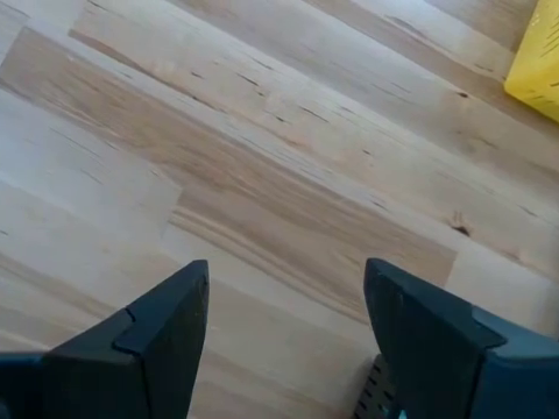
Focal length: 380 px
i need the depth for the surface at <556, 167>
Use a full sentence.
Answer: From the viewpoint of this photo, the surface at <556, 167> is 10.6 inches away.
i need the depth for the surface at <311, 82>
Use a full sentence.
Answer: The estimated depth of the surface at <311, 82> from the camera is 9.4 inches.
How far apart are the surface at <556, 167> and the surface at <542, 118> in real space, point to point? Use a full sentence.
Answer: From the surface at <556, 167> to the surface at <542, 118> it is 1.4 inches.
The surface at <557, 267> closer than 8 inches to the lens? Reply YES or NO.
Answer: NO
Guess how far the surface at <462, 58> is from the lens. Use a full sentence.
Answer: The camera sees the surface at <462, 58> at a depth of 10.4 inches.
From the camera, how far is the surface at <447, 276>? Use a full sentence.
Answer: The surface at <447, 276> sits 9.6 inches from the camera.
